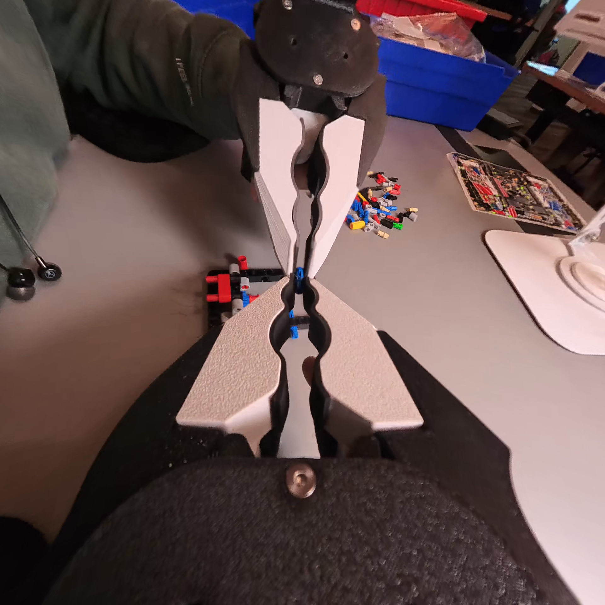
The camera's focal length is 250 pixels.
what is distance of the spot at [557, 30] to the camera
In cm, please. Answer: About 30.7cm
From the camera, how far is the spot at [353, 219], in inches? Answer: About 11.0in
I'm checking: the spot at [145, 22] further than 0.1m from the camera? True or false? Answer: True
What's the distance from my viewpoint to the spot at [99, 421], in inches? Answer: About 5.6in
